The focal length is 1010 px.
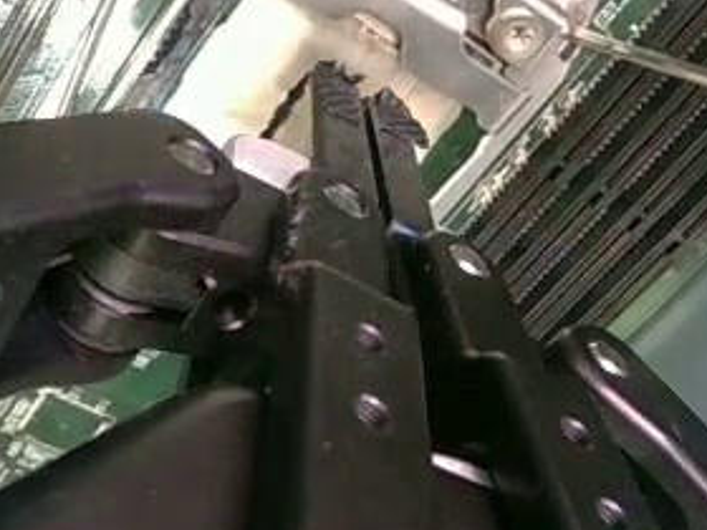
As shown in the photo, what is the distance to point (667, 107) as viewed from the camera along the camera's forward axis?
0.18 metres

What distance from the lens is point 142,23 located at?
166 mm

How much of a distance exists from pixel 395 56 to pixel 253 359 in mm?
86

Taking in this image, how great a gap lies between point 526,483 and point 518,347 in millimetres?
22

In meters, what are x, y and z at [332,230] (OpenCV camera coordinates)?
(-0.003, -0.004, 0.117)

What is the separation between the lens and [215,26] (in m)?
0.16

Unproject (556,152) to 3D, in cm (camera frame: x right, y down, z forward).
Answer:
(3.7, -2.1, 18.6)

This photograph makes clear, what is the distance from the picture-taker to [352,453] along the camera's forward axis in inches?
3.04

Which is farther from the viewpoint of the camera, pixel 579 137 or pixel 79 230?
pixel 579 137

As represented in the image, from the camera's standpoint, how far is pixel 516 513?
0.09 meters

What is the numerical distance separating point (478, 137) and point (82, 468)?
128 millimetres

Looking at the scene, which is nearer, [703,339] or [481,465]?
[481,465]

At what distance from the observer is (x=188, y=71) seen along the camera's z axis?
0.17 meters

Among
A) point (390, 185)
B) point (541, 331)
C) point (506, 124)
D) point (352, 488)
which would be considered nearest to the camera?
point (352, 488)

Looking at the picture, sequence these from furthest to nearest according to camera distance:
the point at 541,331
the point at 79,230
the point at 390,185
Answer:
the point at 541,331 → the point at 390,185 → the point at 79,230

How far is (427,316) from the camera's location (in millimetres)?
117

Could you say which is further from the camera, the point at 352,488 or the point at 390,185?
the point at 390,185

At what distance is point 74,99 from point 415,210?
7.1cm

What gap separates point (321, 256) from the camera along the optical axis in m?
0.11

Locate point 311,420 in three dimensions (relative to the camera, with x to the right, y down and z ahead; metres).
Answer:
(-0.003, 0.012, 0.078)

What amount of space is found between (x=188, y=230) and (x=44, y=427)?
0.419 ft

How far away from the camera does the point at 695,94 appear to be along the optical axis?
0.598 feet
